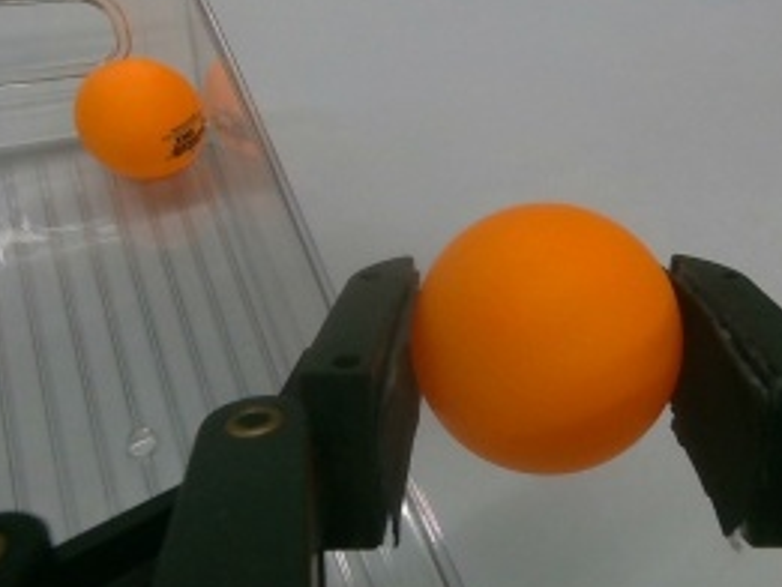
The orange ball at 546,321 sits 3 in from the camera.
